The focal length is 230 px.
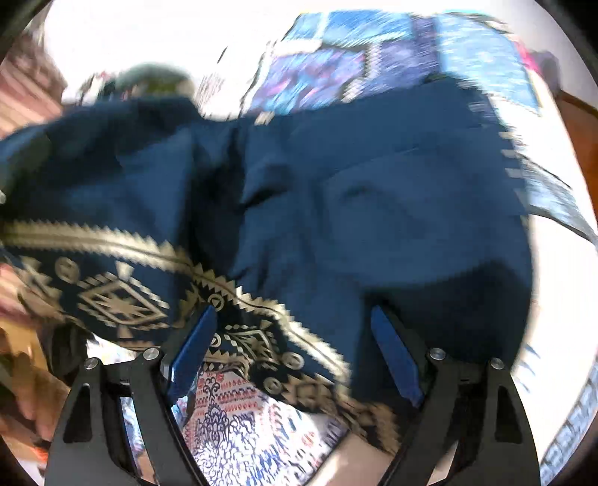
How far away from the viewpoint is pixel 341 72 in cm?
27.8

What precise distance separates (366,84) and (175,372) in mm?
382

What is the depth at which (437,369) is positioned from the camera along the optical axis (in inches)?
2.34

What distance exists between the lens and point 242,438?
147 millimetres

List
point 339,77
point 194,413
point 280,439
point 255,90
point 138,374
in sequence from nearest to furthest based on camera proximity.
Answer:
point 138,374 < point 280,439 < point 194,413 < point 339,77 < point 255,90

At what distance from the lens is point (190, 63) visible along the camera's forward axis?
1.00 m

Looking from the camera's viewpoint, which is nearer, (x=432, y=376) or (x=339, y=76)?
(x=432, y=376)

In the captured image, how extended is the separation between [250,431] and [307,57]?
20.25 inches

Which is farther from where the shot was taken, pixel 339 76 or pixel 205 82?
pixel 205 82

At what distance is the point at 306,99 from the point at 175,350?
29.4 centimetres

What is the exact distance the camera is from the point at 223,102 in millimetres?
347

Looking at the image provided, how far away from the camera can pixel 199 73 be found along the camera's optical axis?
1.09 metres

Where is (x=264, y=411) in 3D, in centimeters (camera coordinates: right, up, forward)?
(-2.3, -13.9, 15.9)

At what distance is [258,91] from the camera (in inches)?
12.98

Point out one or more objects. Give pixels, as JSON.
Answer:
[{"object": "patterned hem", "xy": [123, 298]}]

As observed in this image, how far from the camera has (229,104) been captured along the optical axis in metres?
0.34

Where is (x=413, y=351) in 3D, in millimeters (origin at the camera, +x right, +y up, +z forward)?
(44, -38, 69)
